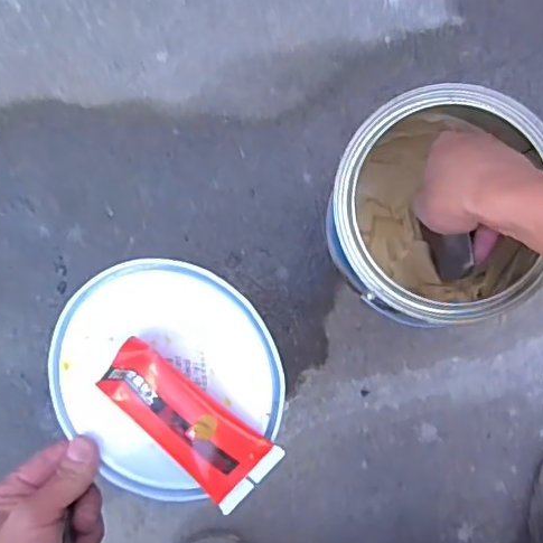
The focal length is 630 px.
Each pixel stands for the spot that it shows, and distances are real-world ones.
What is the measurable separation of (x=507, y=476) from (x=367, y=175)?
0.294 meters

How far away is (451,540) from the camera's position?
55.9 cm

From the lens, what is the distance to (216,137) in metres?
0.568

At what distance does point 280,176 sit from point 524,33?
259mm

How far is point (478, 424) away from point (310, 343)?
0.167m

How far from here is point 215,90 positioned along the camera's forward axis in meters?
0.566

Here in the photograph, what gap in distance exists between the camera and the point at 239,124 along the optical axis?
1.859ft

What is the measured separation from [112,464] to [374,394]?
23.9cm

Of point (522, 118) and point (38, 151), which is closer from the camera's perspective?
point (522, 118)

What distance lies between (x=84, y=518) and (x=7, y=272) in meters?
0.257

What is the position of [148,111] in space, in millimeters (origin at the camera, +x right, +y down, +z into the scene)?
(-110, -145, 570)

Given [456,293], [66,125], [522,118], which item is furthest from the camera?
[66,125]

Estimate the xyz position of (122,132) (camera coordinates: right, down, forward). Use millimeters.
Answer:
(-133, -125, 570)

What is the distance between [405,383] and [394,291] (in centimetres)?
17.1

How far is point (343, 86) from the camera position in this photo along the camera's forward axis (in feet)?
1.848

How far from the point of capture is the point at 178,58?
0.566 meters

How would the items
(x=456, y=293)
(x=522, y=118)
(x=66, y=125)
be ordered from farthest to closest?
(x=66, y=125) → (x=456, y=293) → (x=522, y=118)

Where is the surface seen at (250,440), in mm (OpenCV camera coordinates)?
(-12, 100, 383)

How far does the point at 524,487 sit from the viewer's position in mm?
550

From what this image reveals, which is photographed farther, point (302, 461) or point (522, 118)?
point (302, 461)

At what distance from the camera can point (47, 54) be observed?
56.8cm

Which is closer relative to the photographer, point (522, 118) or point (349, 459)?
point (522, 118)

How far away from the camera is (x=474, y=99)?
0.411m
